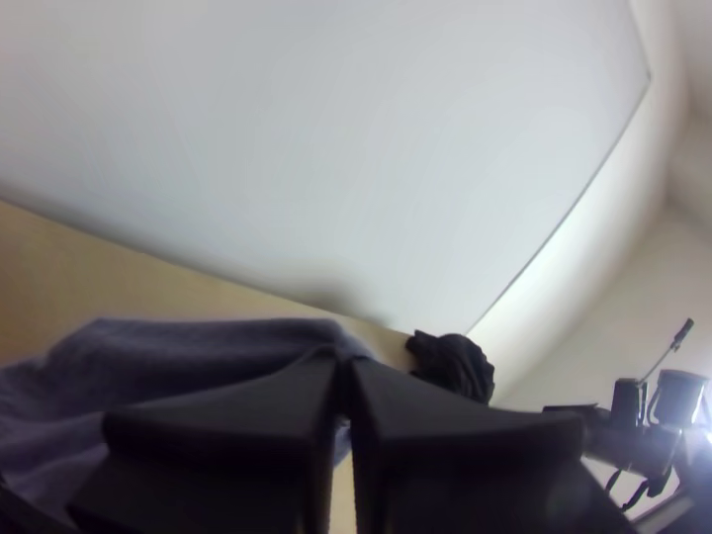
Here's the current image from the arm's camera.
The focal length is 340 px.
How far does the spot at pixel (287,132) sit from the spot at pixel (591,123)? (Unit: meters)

Approximately 0.884 meters.

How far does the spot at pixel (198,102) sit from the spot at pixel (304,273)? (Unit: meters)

Approximately 0.410 meters.

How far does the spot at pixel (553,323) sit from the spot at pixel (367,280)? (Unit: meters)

Approximately 1.174 meters.

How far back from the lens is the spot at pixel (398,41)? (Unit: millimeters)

About 487 millimeters.

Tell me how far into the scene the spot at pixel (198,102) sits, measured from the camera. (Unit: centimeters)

Around 43.4 centimeters.

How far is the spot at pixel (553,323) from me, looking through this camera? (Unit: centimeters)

Estimated at 145.9 centimeters.

